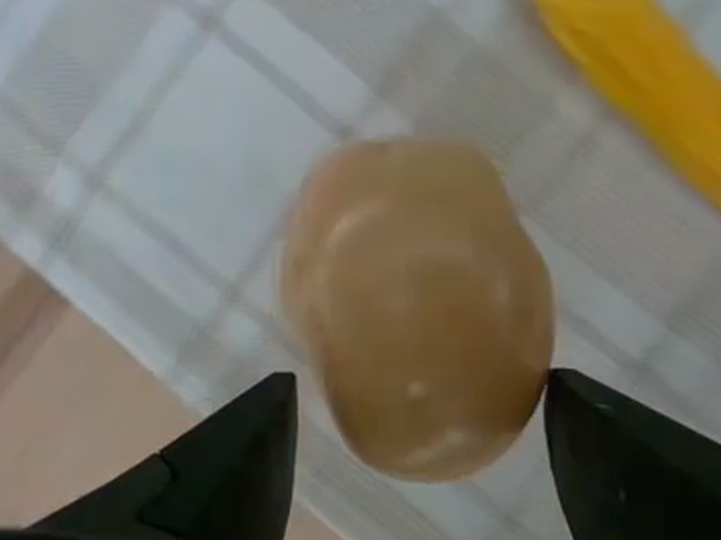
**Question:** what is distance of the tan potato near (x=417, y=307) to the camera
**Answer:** 96 millimeters

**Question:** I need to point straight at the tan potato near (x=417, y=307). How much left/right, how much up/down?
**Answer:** right by 0 millimeters, up by 20 millimeters

